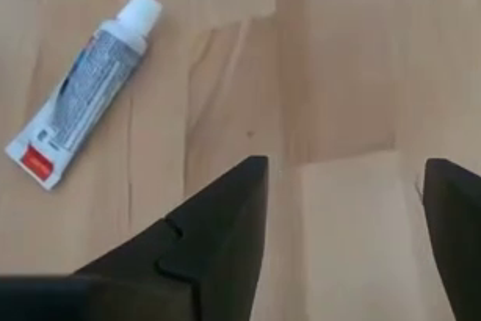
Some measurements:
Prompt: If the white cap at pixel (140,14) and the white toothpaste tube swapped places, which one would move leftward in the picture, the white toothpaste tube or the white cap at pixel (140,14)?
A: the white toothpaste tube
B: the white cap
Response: B: the white cap

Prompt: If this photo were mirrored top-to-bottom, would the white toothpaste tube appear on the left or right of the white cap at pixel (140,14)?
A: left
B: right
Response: A: left

